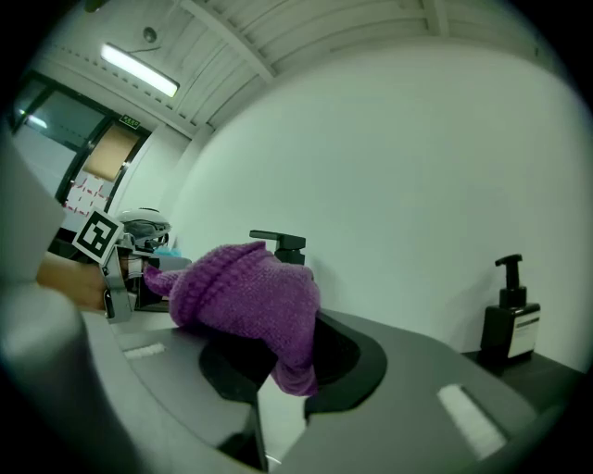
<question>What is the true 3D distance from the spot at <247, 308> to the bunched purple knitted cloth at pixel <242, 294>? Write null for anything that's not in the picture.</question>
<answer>8 mm</answer>
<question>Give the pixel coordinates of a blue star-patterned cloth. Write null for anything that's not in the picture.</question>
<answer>null</answer>
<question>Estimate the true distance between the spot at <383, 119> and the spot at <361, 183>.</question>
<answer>214 mm</answer>
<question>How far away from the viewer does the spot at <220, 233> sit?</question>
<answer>505 mm</answer>
